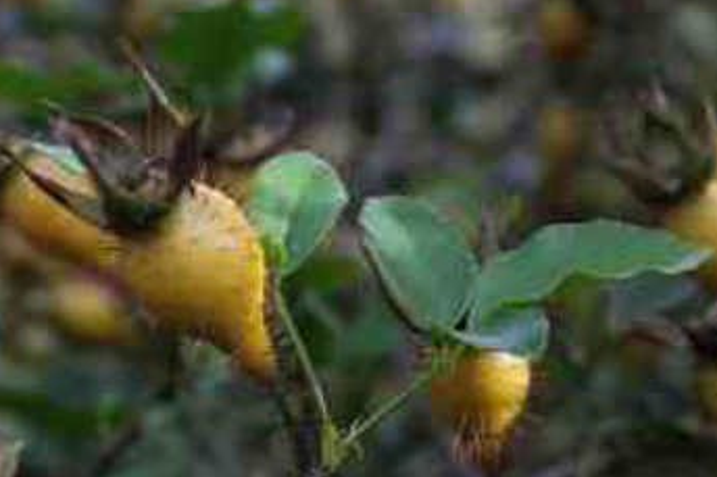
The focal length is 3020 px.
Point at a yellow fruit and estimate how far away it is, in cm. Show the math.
Location: (205, 278)
Edges: (163, 217), (272, 378)
Apparent span = √((272 − 163)² + (378 − 217)²) = 194 px
True span ≈ 3.0 cm
Distance = focal length × true span ÷ apparent span = 3020 × 3.0 ÷ 194 = 46.7 cm
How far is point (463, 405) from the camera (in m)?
0.490
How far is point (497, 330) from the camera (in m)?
0.467
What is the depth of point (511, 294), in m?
0.465
